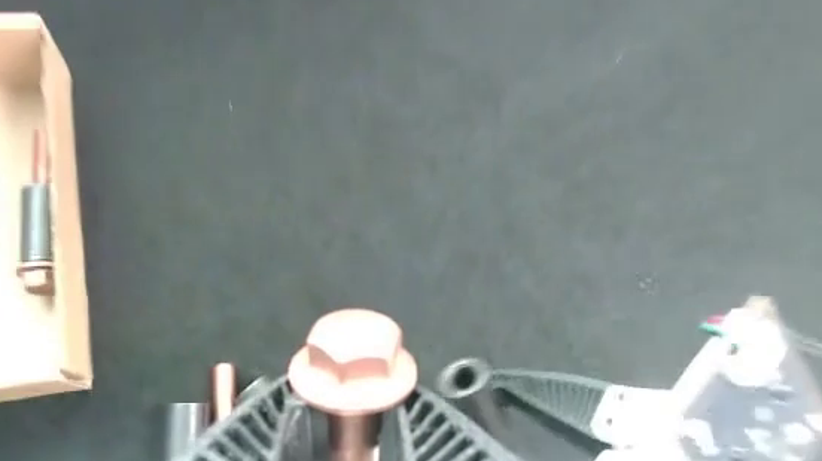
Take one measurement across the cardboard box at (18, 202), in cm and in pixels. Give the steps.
Real size ≈ 16.7 cm
Opposite edges: (18, 14), (18, 397)
Apparent size = 397 − 14 = 383 px
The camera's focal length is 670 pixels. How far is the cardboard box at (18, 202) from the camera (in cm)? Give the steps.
Depth = focal length × real size ÷ apparent size = 670 × 16.7 ÷ 383 = 29.2 cm
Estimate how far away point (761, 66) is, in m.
0.389
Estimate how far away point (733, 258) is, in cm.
35.3
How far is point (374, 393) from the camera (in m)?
0.109
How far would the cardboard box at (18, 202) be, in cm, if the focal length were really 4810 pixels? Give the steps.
Depth = focal length × real size ÷ apparent size = 4810 × 16.7 ÷ 383 = 209.7 cm
